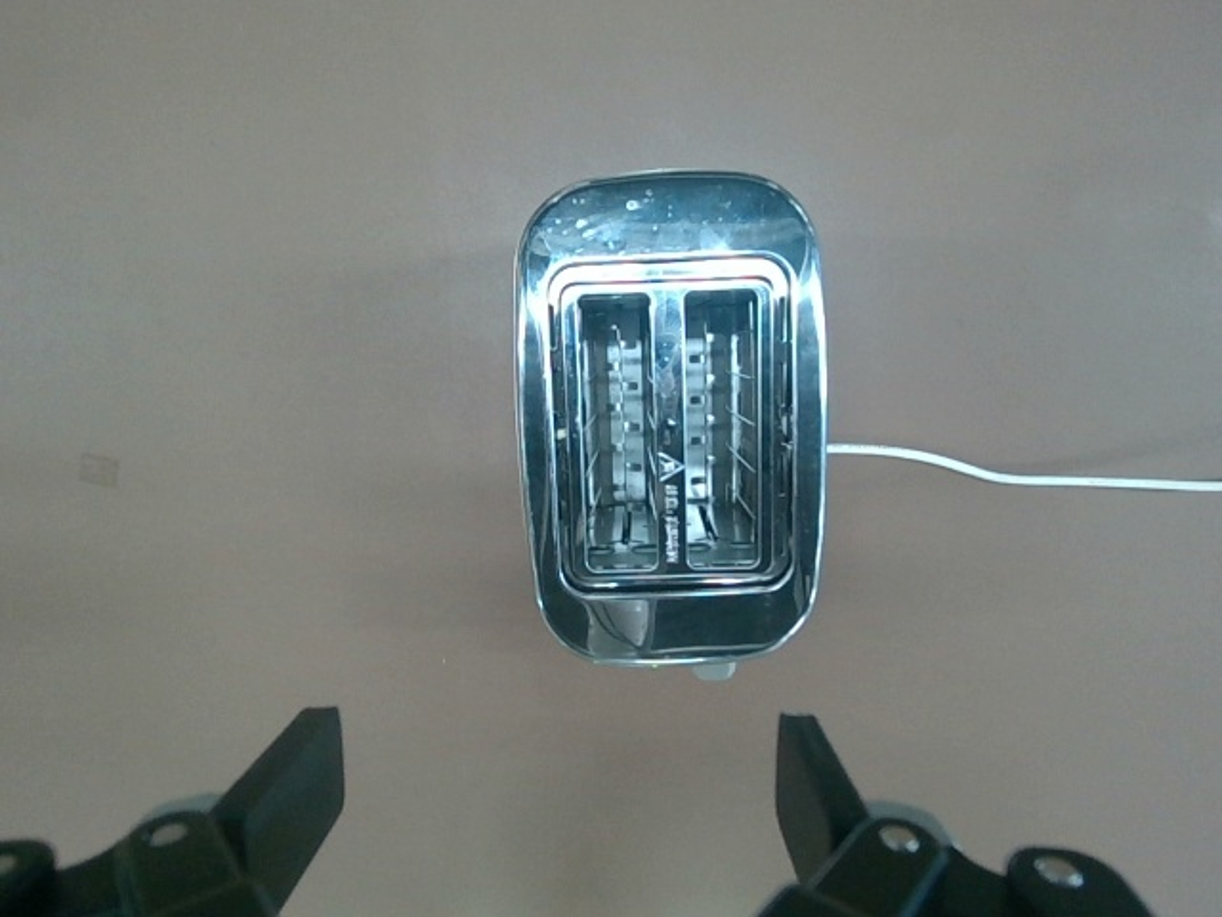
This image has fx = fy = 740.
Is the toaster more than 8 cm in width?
Yes
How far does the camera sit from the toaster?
36.9 cm
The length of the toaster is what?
24.6 cm
